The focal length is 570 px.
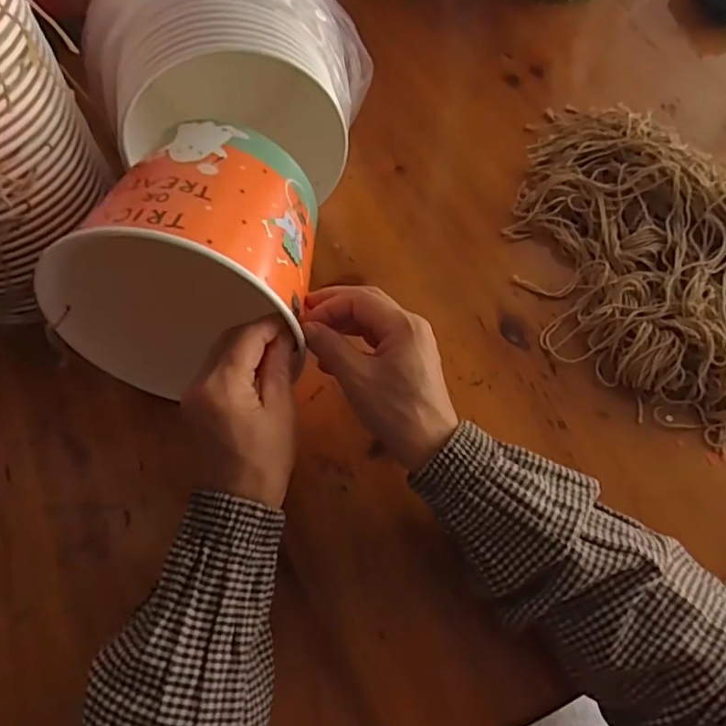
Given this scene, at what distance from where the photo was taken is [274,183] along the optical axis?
382 mm

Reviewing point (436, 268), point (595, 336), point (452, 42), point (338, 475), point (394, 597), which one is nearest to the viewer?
point (394, 597)

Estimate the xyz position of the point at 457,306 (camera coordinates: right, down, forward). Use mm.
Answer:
(81, -47, 478)

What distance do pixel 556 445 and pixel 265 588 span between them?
22.9 centimetres

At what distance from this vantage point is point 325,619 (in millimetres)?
355

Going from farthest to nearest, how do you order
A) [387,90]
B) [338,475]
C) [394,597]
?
[387,90], [338,475], [394,597]

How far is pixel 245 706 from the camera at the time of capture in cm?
29.3

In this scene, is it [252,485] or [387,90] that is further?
[387,90]

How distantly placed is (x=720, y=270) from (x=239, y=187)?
37.8 centimetres

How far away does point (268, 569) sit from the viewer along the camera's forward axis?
1.049 feet

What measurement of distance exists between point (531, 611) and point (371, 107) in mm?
497

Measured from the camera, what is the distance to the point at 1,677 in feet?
1.135

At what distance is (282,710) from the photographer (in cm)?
33.3

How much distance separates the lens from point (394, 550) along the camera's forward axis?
37.6 cm

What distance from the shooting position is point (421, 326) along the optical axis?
33.5 centimetres

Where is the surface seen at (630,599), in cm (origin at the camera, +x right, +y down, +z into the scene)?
(14.1, 12.4, 29.0)

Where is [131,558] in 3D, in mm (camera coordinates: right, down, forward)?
(-154, 132, 387)

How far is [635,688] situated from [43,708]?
33.7cm

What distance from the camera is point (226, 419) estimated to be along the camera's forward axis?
311 millimetres

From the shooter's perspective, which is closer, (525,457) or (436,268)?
(525,457)

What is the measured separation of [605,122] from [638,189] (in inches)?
4.10

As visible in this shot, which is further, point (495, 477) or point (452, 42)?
point (452, 42)

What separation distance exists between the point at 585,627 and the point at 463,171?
1.367ft
